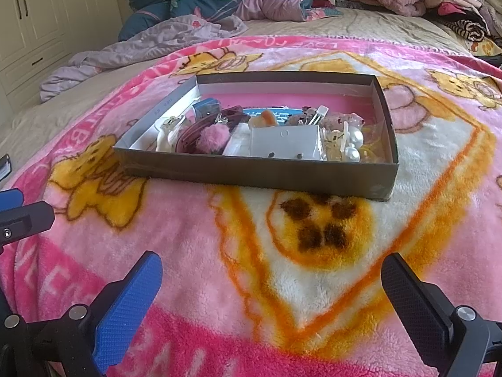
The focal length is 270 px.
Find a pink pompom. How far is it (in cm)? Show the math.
Position in the image: (213, 137)
Edge pixels: (198, 138), (229, 138)
Span in pixels = 229 - 198 = 31 px
Actual span ≈ 3.4 cm
Depth = focal length * actual span / span in pixels = 270 * 3.4 / 31 = 29.6 cm
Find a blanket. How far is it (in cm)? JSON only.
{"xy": [270, 347], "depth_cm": 15.7}
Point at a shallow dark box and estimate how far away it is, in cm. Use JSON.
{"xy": [329, 177], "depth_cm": 23.1}
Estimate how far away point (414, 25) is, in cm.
100.5
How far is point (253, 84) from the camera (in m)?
0.426
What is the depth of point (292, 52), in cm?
60.8
